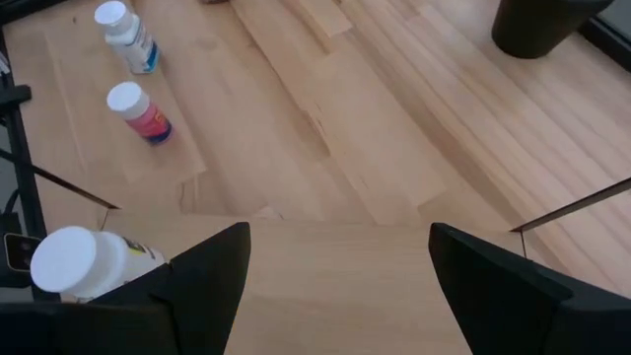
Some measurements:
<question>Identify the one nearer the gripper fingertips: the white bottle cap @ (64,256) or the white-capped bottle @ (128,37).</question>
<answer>The white bottle cap</answer>
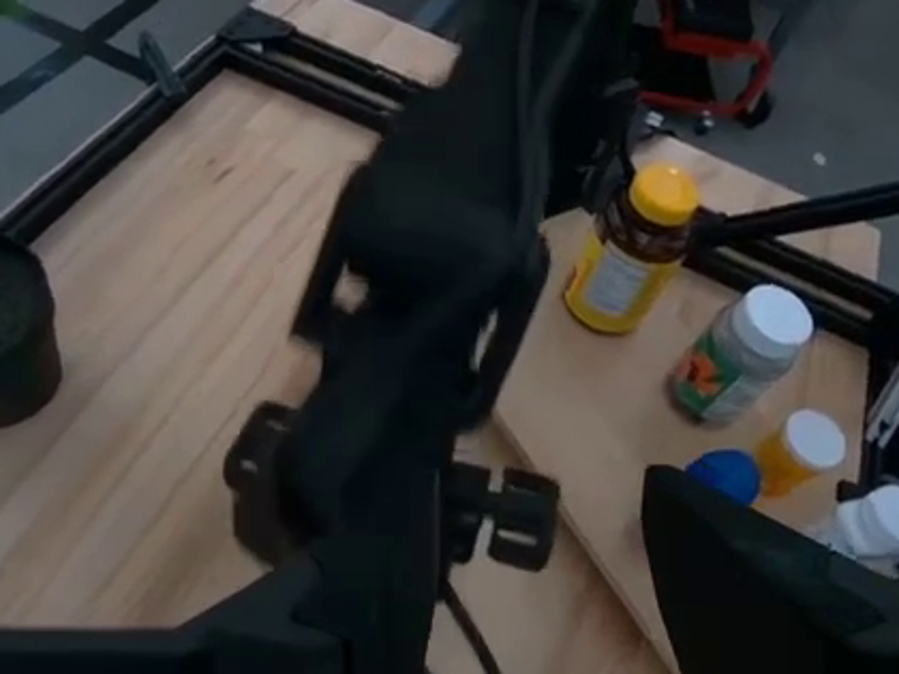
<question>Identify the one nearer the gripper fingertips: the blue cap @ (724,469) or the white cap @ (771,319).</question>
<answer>The blue cap</answer>
